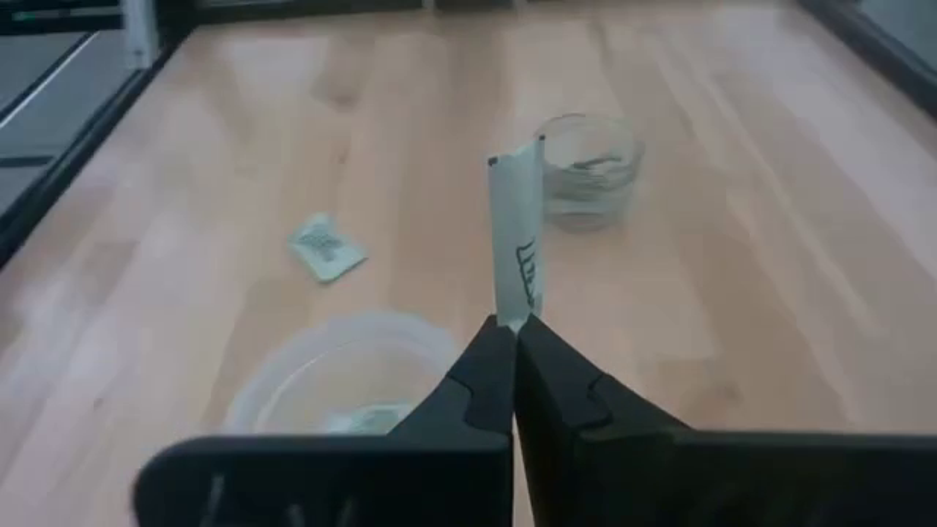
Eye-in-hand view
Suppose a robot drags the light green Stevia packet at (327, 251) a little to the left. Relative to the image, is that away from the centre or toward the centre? away from the centre
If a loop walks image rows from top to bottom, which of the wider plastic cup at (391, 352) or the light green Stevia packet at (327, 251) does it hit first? the light green Stevia packet
